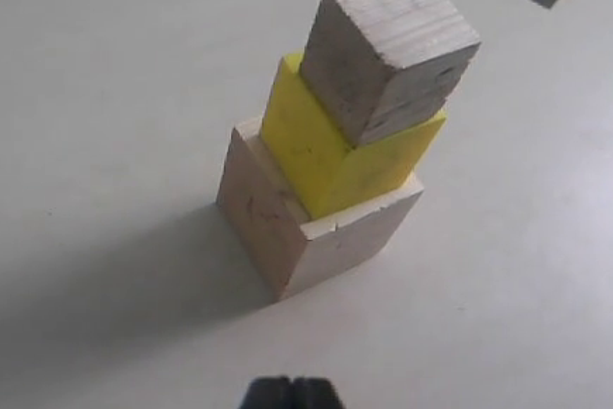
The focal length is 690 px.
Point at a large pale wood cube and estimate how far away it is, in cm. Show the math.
Location: (392, 47)
Edge pixels: (317, 98), (449, 1)
Size in the image = √((449 - 317)² + (98 - 1)²) = 164 px
Physical size ≈ 6.8 cm
Depth = focal length · physical size / size in the image = 690 · 6.8 / 164 = 28.6 cm
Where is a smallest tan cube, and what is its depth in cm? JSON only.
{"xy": [298, 251], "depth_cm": 36.9}
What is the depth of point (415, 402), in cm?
40.9
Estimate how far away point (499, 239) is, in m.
0.480
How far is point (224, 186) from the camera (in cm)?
42.2
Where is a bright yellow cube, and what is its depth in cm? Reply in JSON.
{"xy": [331, 174], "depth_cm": 32.6}
